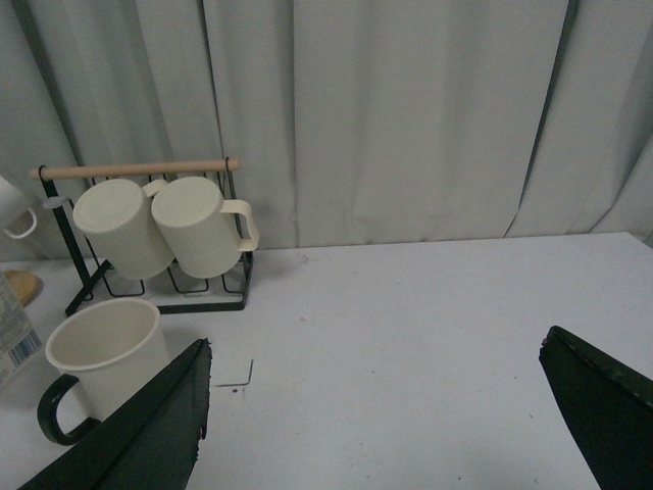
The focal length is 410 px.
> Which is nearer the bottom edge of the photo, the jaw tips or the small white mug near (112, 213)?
The jaw tips are closer to the bottom edge than the small white mug near (112, 213).
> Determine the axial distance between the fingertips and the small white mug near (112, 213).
30.1 centimetres ahead.
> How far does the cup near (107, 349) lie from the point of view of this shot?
40.9 centimetres, roughly.
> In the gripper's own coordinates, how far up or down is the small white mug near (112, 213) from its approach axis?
In the gripper's frame, the vertical correction needed to align with the small white mug near (112, 213) is 10.6 centimetres down.
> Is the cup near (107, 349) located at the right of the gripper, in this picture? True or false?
false
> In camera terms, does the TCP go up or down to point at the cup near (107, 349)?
Down from the camera's view.
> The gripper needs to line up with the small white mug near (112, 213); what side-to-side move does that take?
Roughly 22.9 centimetres left for the small white mug near (112, 213).
